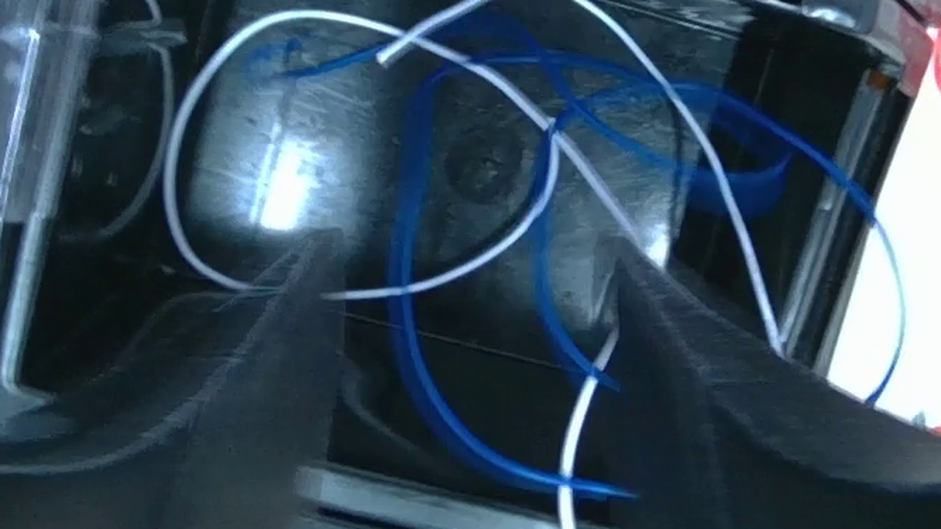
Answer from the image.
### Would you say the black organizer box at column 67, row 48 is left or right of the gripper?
left

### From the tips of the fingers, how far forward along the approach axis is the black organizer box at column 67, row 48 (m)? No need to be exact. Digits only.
0.03

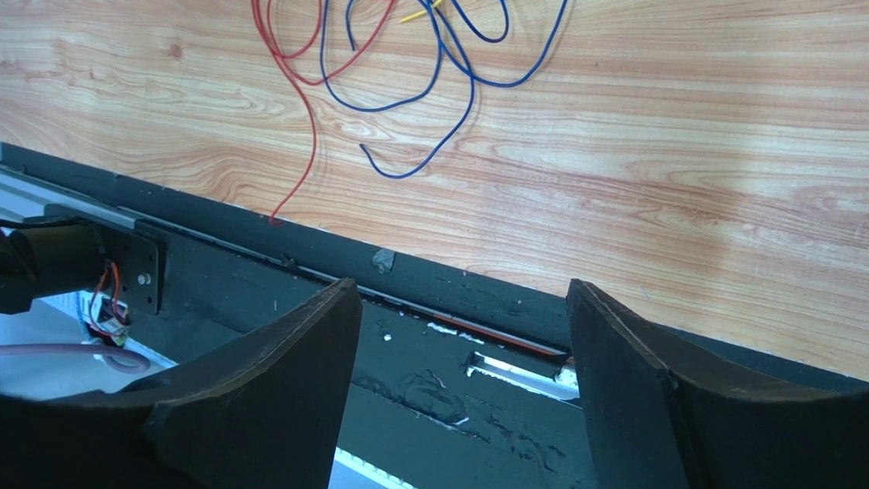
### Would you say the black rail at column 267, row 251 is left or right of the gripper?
left

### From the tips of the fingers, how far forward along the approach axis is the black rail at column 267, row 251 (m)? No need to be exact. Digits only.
0.17

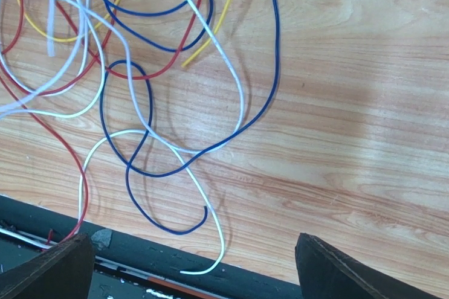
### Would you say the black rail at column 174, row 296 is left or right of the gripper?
left

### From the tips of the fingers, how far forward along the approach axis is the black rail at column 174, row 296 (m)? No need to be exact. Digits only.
0.05

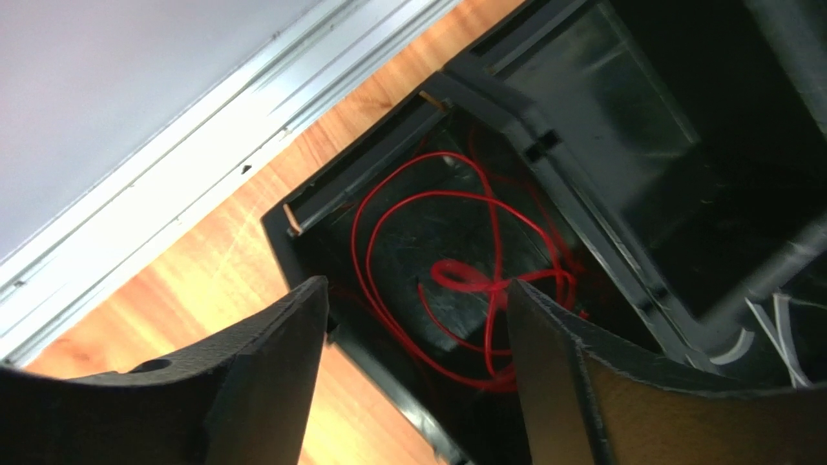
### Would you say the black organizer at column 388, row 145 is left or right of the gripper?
left

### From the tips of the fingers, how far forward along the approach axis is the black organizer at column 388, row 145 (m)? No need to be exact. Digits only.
0.09

